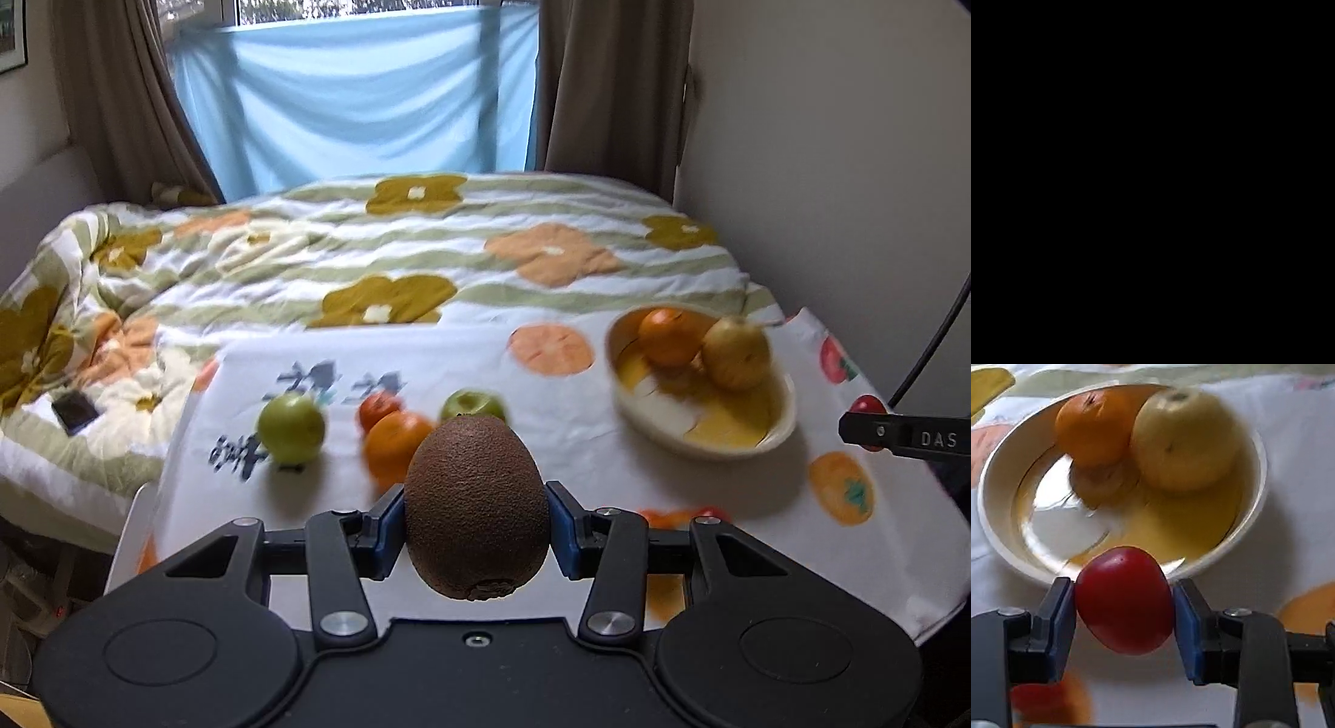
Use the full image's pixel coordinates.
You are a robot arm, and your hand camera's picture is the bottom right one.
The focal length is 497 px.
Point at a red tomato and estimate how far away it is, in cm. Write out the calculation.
Location: (1123, 600)
Edge pixels: (1100, 555), (1151, 651)
Size in pixels = √((1151 − 1100)² + (651 − 555)²) = 109 px
True size ≈ 3.1 cm
Distance from the camera = focal length × true size / size in pixels = 497 × 3.1 / 109 = 14.1 cm
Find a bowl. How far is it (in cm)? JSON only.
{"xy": [1008, 542], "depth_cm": 31.5}
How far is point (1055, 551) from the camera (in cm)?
32.3
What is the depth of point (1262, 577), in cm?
29.2
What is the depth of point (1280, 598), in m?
0.28
